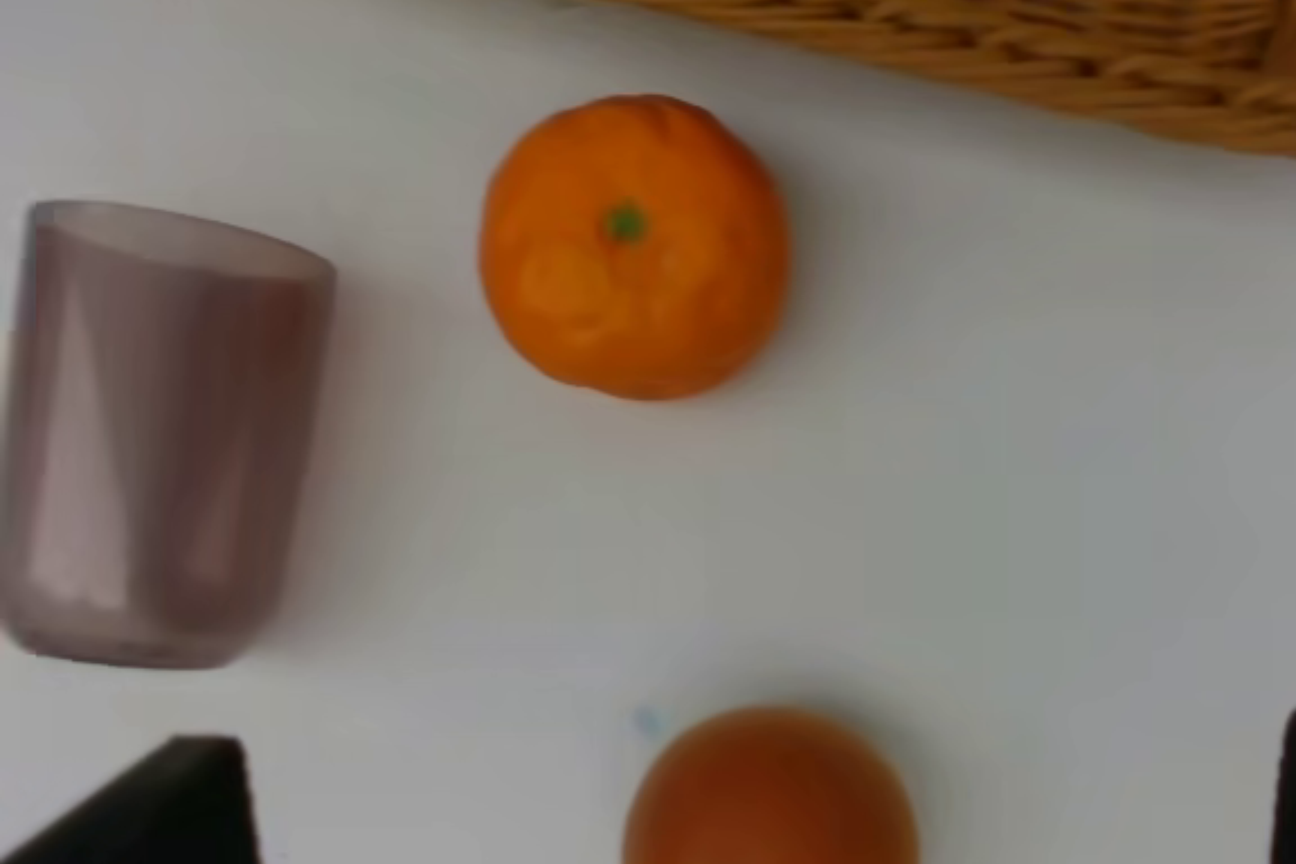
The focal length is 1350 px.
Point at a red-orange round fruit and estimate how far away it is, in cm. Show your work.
Pixel: (772, 844)
Edges: (624, 843), (916, 843)
Span in the image = 916 - 624 = 292 px
Physical span: about 6.4 cm
Distance from the camera = focal length * physical span / span in the image = 1350 * 6.4 / 292 = 29.6 cm
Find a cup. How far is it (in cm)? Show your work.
Pixel: (167, 349)
Edges: (127, 664), (186, 216)
Span in the image = sqrt((186 - 127)^2 + (664 - 216)^2) = 452 px
Physical span: about 10.2 cm
Distance from the camera = focal length * physical span / span in the image = 1350 * 10.2 / 452 = 30.5 cm
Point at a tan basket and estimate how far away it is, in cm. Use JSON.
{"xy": [1243, 23], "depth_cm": 33.3}
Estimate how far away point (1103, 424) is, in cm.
33.5
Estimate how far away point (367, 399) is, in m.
0.352
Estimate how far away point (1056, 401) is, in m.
0.337
